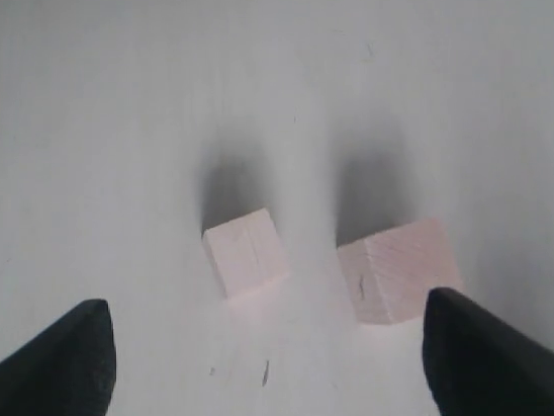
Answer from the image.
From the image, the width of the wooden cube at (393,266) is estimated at 65 mm.
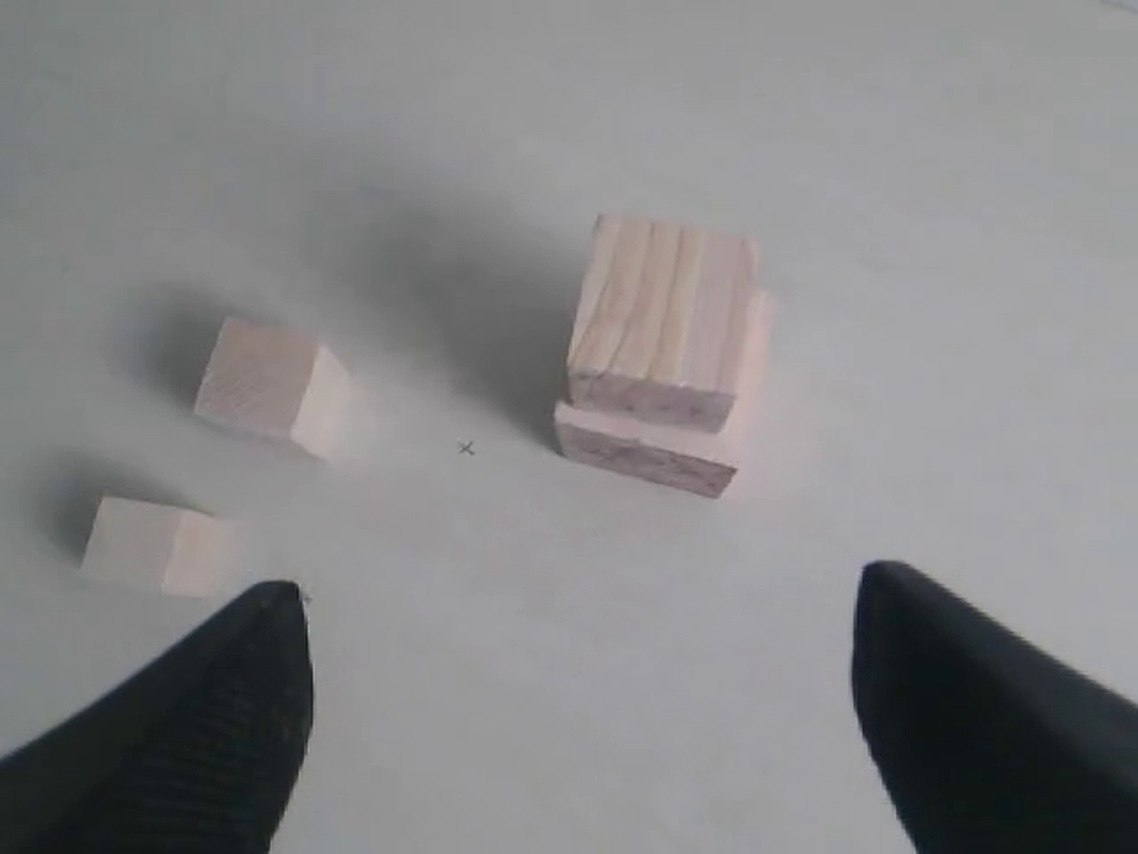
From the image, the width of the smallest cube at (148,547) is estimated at 35 mm.
